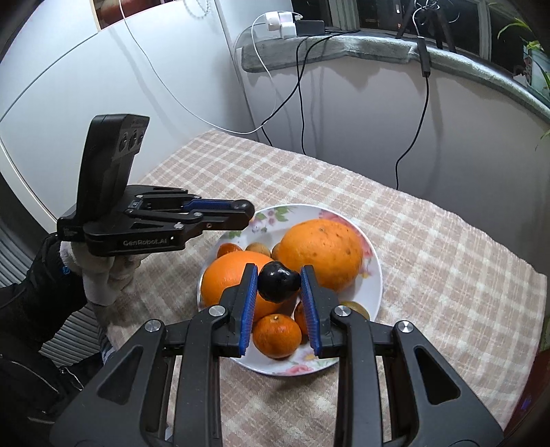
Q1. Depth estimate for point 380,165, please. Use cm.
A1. approximately 42.8 cm

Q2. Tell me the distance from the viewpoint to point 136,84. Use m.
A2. approximately 0.329 m

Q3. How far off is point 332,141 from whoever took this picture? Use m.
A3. approximately 0.482 m

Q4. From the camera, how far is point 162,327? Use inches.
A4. approximately 2.6 in

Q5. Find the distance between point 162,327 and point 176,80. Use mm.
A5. approximately 542 mm

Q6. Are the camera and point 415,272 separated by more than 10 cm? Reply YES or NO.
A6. YES

